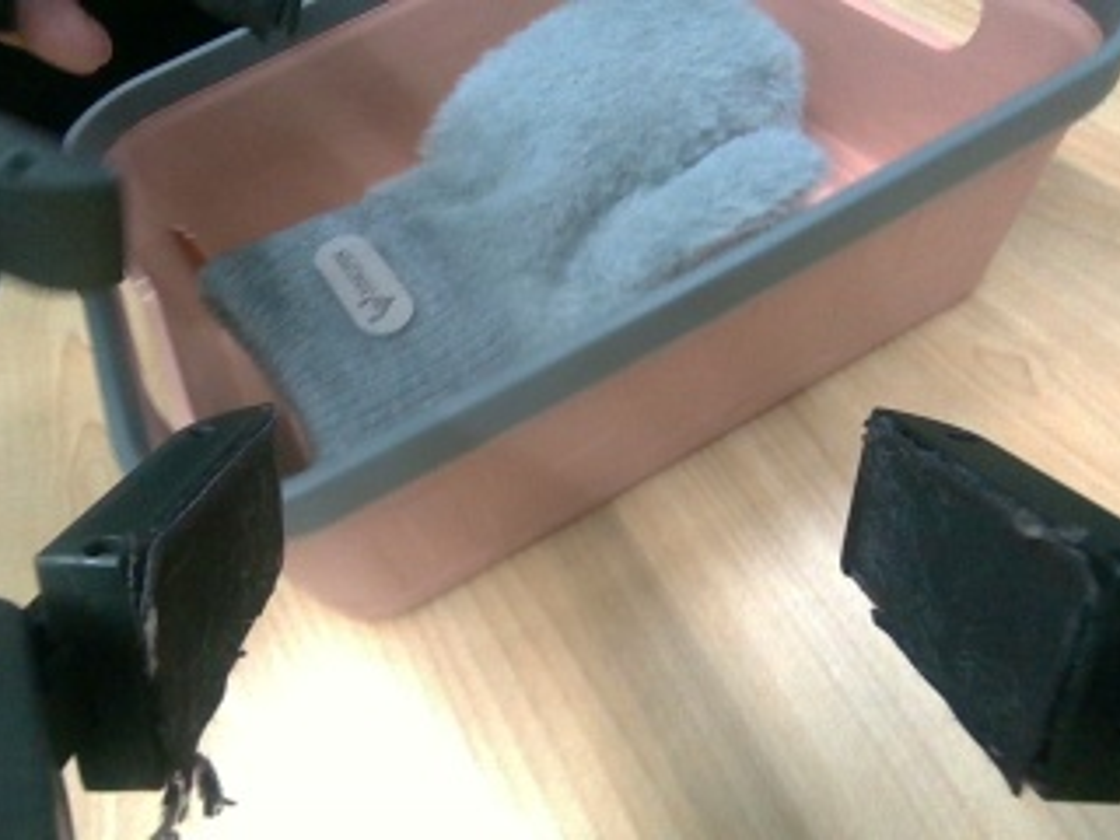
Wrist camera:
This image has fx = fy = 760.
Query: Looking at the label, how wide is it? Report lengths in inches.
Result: 0.7 inches
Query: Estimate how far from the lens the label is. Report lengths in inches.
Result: 8.0 inches
